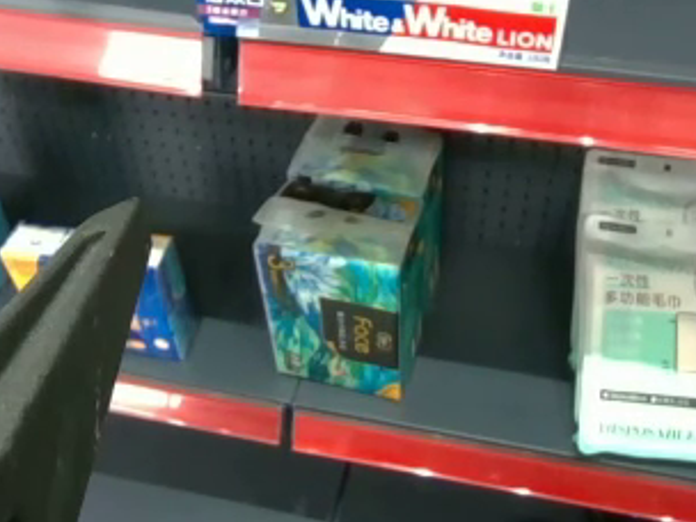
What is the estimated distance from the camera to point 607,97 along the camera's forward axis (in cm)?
43.0

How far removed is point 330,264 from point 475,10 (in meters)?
0.266

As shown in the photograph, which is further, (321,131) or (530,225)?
(530,225)

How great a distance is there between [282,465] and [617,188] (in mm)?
606

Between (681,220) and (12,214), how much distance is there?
799mm

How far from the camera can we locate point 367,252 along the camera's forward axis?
0.623m

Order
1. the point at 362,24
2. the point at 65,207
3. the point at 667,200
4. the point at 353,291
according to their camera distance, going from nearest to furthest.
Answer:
the point at 362,24, the point at 353,291, the point at 667,200, the point at 65,207

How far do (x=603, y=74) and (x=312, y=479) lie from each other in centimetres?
78.1

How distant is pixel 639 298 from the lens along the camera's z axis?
2.298ft

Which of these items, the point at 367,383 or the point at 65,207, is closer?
the point at 367,383

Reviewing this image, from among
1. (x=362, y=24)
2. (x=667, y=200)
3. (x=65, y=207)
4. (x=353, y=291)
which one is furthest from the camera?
(x=65, y=207)

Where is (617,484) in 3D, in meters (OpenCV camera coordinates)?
(0.246, 0.203, 0.669)

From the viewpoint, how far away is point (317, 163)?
704 millimetres

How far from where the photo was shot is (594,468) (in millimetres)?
673

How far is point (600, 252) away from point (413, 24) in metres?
0.381

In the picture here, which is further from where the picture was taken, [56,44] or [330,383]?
[330,383]

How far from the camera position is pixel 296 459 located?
3.554 ft

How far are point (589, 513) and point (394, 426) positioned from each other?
1.488ft

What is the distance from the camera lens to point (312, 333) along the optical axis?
698 millimetres

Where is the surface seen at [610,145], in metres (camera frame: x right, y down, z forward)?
(0.156, -0.068, 0.435)

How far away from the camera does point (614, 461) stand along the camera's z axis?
67.5 cm

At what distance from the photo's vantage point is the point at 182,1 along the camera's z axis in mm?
489

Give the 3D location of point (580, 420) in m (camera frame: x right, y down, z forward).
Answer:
(0.216, 0.147, 0.681)
